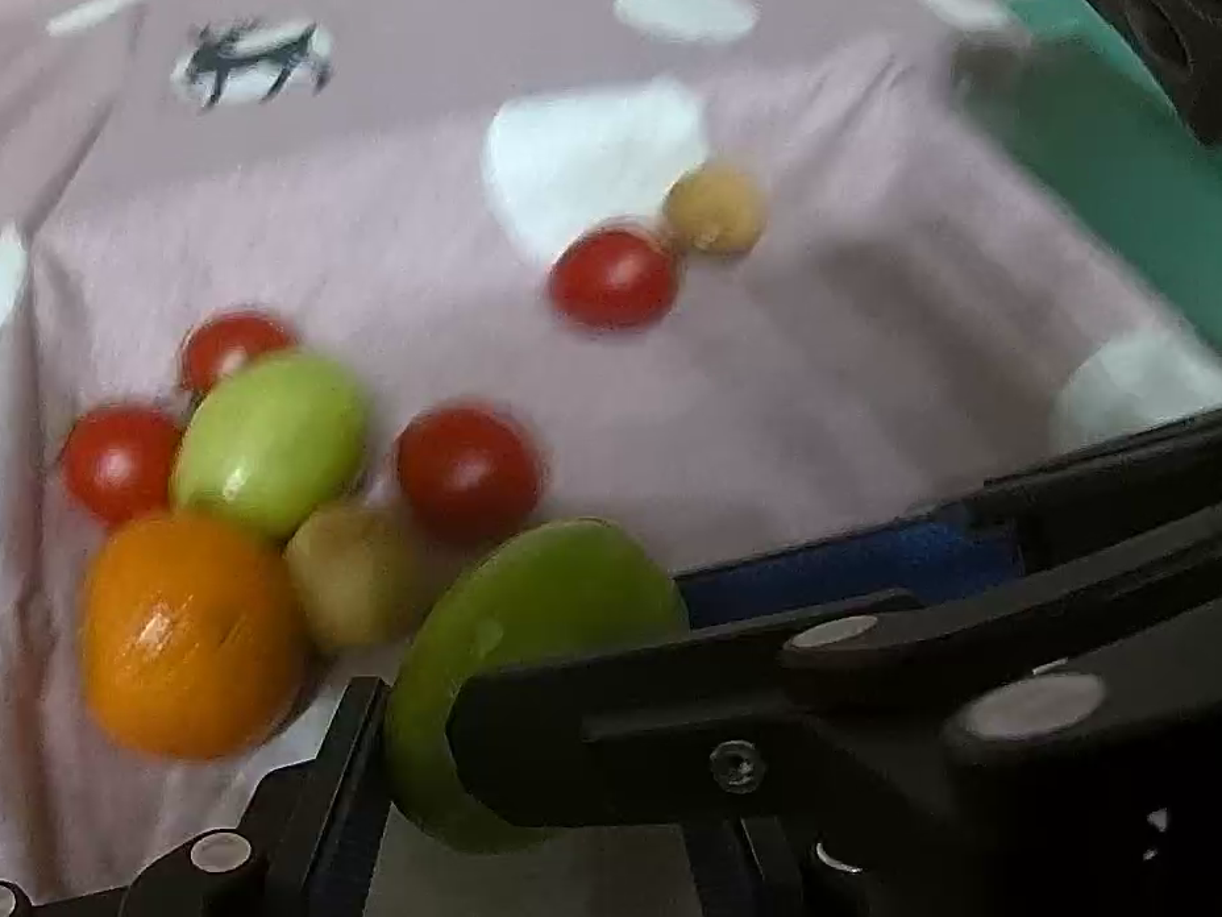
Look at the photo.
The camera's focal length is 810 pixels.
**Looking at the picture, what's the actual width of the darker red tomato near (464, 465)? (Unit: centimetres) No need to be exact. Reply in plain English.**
To fit around the darker red tomato near (464, 465), the fingers should spread 3 cm.

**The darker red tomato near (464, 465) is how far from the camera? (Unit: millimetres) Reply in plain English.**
The darker red tomato near (464, 465) lies at roughly 152 mm from the camera.

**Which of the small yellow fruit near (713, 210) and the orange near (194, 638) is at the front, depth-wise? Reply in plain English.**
Comparing how far the small yellow fruit near (713, 210) and the orange near (194, 638) are from the camera, the nearer is the orange.

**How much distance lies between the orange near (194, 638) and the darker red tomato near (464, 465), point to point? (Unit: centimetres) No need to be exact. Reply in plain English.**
Straight-line distance, the orange near (194, 638) to the darker red tomato near (464, 465): 6 cm.

